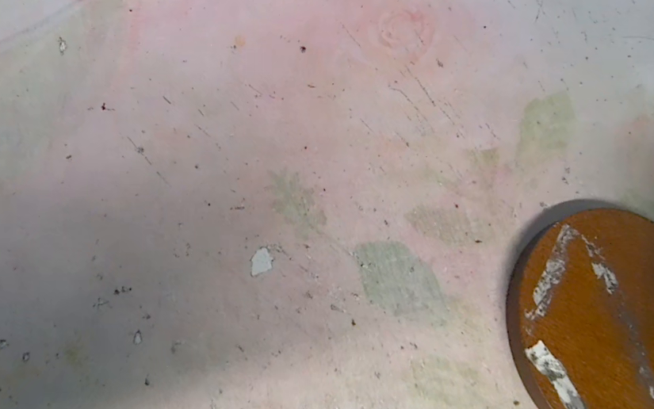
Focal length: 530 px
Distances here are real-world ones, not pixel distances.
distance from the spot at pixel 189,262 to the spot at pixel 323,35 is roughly 5.0in
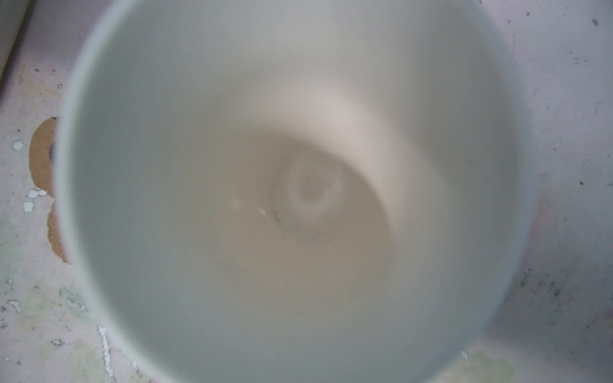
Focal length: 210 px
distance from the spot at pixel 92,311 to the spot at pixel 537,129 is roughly 12.8in
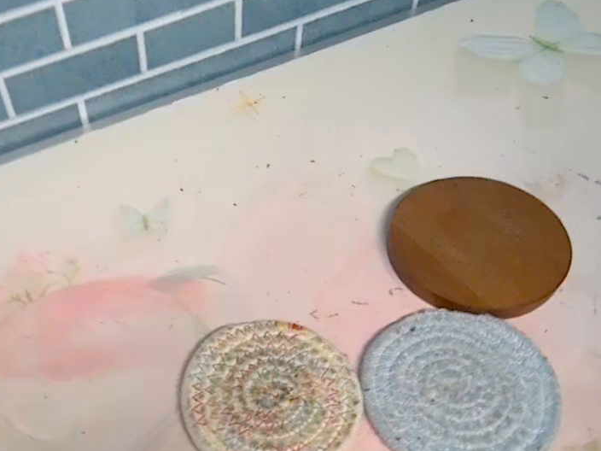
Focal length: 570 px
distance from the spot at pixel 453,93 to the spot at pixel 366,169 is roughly 4.4in
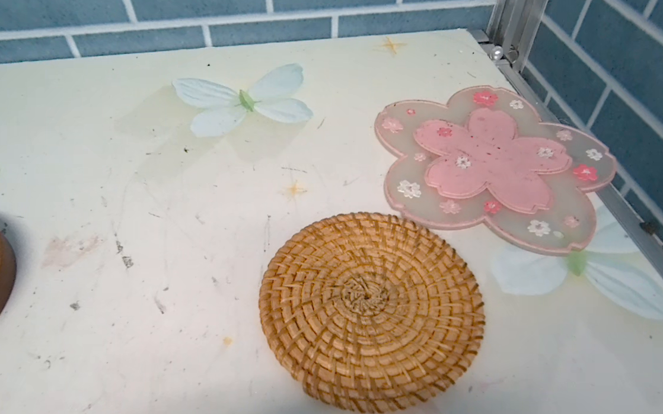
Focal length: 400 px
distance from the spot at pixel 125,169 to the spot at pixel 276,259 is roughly 5.1in
